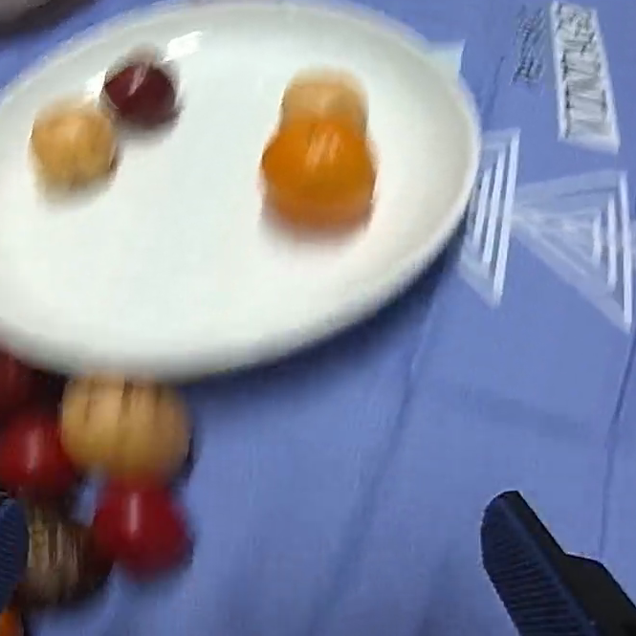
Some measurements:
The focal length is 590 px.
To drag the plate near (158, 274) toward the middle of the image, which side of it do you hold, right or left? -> Right
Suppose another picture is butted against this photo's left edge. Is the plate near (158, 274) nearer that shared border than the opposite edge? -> Yes
